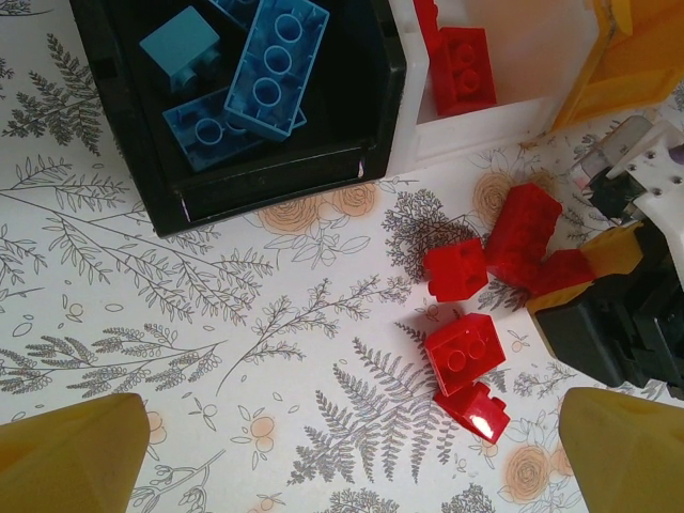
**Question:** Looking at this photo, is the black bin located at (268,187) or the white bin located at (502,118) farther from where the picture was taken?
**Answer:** the white bin

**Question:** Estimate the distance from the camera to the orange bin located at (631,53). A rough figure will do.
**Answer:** around 309 mm

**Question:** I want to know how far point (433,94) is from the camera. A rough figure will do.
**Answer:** around 269 mm

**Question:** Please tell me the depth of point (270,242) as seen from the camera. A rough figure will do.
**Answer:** around 237 mm

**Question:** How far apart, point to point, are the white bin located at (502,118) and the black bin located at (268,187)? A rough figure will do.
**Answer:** around 144 mm

